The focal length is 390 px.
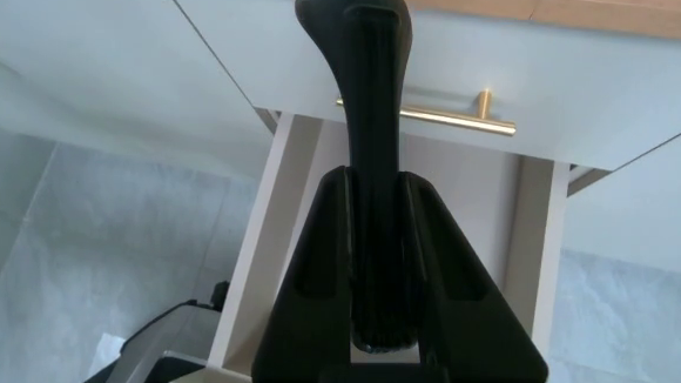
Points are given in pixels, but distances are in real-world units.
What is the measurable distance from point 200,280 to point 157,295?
0.122 meters

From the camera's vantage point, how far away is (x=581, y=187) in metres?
0.514

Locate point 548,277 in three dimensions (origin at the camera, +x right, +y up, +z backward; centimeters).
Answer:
(24.3, -10.0, -44.1)

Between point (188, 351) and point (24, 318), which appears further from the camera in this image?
point (24, 318)

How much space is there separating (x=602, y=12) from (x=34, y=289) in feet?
4.530

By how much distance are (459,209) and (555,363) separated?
1.777ft

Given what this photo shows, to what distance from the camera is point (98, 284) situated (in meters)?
1.062

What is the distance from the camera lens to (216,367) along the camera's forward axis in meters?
0.436

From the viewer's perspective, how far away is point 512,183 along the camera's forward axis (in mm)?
607

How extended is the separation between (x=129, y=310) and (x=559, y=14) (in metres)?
1.146

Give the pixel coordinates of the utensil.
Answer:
(366, 112)

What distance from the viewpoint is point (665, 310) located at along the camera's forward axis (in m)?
0.848

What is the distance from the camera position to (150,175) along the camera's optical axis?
3.697 ft

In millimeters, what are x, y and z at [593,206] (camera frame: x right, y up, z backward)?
(384, -22, -572)

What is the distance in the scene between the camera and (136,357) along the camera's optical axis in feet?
2.361

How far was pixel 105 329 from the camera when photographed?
102.8 centimetres

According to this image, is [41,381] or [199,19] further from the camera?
[41,381]

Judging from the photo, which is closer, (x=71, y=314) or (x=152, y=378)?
(x=152, y=378)
